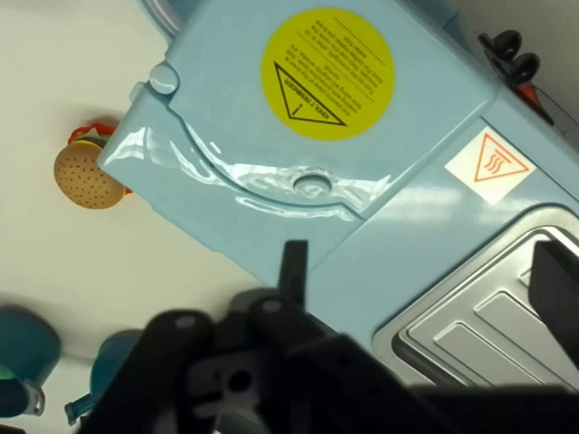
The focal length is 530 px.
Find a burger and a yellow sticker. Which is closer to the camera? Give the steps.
Burger: at (92, 190), depth ≈ 50.4 cm
Yellow sticker: at (329, 74), depth ≈ 26.2 cm
Comparison: 26.2 < 50.4
Answer: yellow sticker
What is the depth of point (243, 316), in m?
0.121
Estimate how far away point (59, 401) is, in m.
0.785
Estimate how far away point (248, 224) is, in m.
0.313
